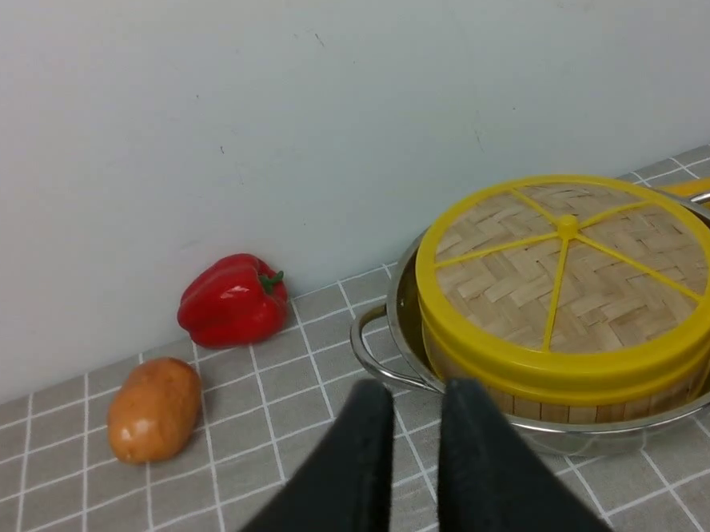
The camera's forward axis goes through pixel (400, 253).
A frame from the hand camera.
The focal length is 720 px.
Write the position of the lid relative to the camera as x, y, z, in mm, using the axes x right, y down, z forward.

(130, -8, 503)

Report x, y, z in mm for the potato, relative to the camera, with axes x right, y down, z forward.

(-181, 113, 531)

